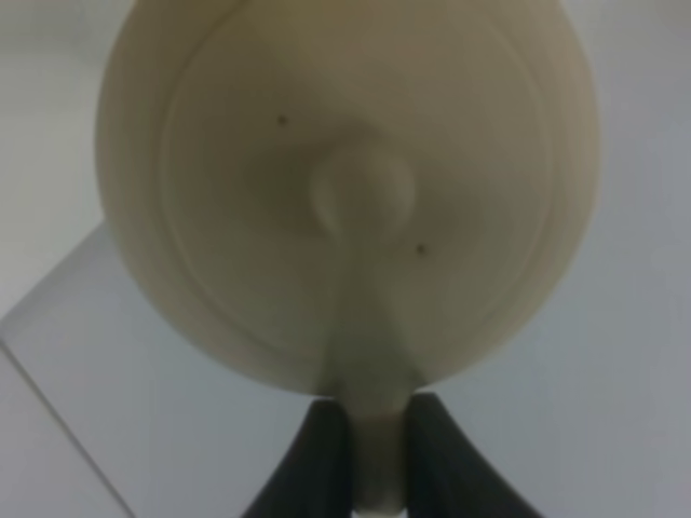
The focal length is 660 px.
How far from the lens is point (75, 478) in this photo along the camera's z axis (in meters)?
0.359

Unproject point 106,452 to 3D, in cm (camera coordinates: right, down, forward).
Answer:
(-12.7, 10.2, 35.0)

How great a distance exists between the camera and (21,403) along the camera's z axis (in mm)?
362

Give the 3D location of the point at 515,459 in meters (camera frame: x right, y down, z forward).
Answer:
(0.081, 0.097, 0.322)

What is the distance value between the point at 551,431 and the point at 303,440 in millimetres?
242

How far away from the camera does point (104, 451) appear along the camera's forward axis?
35.0cm

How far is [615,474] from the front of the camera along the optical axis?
0.306 m

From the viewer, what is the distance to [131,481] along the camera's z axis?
0.349 metres

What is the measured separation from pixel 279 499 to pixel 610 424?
255mm

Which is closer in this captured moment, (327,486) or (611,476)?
(327,486)

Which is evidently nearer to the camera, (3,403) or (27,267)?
(27,267)

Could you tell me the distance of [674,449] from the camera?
288 mm

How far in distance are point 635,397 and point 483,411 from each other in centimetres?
6.8

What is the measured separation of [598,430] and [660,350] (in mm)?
49

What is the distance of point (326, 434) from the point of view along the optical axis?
0.330ft

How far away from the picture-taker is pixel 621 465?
0.997 ft

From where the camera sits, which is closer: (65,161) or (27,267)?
(65,161)
